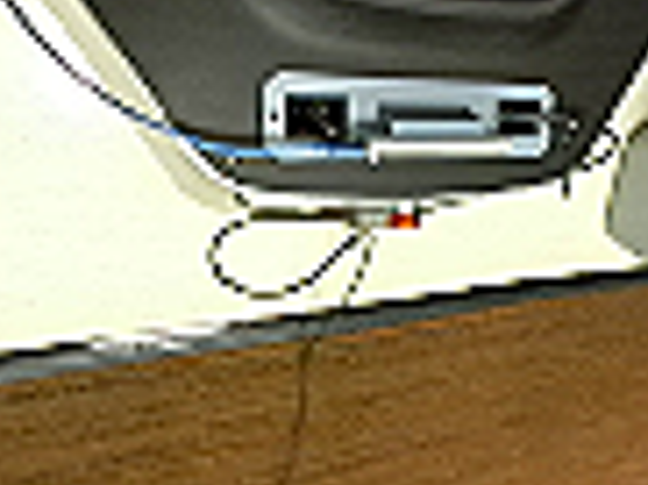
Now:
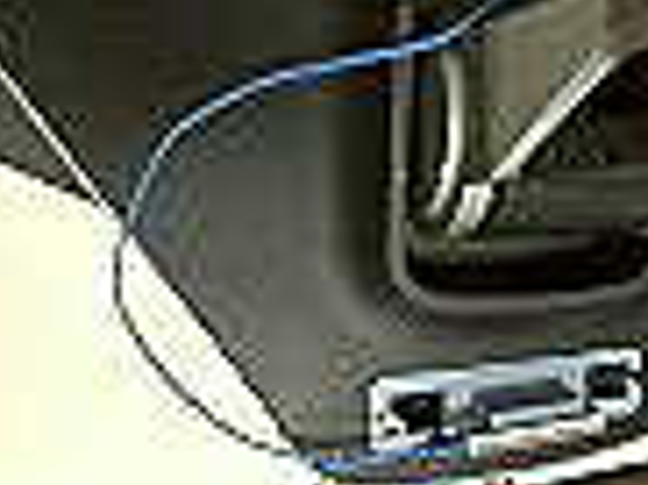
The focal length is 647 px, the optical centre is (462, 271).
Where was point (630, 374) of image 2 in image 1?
[541, 116]
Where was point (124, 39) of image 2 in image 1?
out of view
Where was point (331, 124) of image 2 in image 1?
out of view
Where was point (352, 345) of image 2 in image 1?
[246, 32]
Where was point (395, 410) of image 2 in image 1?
[291, 110]
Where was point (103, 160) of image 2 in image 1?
out of view
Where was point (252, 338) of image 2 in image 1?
out of view
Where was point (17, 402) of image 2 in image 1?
out of view
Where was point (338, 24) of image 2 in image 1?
out of view
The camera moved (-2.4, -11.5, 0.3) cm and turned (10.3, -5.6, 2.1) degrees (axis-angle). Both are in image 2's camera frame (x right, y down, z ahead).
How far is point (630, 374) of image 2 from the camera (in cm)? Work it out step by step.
Same point in image 1: (541, 116)
Lens distortion: small
Without the rotation = (541, 116) rotated by (-10.3, 5.6, -2.1) degrees = (600, 230)
Disparity in y = 230 - 374 = -144 px
Pixels from centre = 230 - 271 = -41 px
Depth = (focal length * move down - pixels from centre * move ahead) / disparity = (647 * (-11.5) - (-41) * 0.3) / (-144) = (-7440.5 - (-12.3)) / (-144) = -7428.2 / (-144) = 51.6 cm
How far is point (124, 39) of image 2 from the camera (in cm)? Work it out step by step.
Same point in image 1: out of view, so can't triangulate
Depth ≈ 34.2 cm
